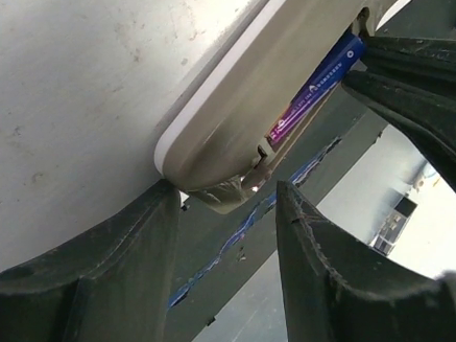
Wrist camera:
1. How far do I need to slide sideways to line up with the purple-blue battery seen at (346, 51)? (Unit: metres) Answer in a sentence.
Taken left-right from the claw, the purple-blue battery seen at (346, 51) is located 0.038m to the right.
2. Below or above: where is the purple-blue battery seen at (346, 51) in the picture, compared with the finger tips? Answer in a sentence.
In the picture, the purple-blue battery seen at (346, 51) is above the finger tips.
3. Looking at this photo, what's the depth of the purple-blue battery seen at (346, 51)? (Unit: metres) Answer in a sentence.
As far as I can tell, the purple-blue battery seen at (346, 51) is 0.143m from the camera.
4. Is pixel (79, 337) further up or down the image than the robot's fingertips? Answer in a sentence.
In the image, pixel (79, 337) appears further down.
